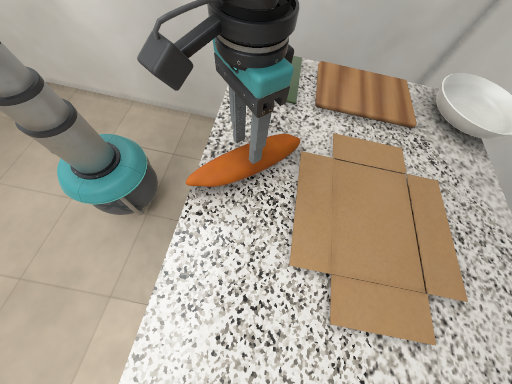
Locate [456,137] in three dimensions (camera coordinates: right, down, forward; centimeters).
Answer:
(43.7, -11.9, 42.6)

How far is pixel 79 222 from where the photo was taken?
112.1 centimetres

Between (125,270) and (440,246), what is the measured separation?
127.8 centimetres

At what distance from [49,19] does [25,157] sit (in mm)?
824

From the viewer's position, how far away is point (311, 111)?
413 mm

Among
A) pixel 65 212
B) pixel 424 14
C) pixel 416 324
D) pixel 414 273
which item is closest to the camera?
pixel 416 324

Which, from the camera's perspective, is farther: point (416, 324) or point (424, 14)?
point (424, 14)

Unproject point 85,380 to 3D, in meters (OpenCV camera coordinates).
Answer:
(-0.746, 0.825, 0.856)

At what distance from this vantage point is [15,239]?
1053 millimetres

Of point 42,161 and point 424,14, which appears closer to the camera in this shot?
point 424,14

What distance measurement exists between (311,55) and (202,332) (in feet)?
4.03

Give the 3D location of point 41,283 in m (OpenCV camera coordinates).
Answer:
(-1.079, 0.460, 0.984)

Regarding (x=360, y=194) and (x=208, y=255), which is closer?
(x=208, y=255)

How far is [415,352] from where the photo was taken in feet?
0.83

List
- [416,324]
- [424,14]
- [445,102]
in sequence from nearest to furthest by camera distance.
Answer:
[416,324], [445,102], [424,14]

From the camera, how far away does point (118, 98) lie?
152.6cm

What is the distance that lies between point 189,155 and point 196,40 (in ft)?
4.34

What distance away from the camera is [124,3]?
96.0 cm

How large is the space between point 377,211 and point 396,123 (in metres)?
0.22

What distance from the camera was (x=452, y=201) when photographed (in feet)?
1.17

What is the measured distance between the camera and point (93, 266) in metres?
1.04

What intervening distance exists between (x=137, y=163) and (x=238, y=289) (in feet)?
2.81

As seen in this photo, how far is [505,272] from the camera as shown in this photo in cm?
30.9
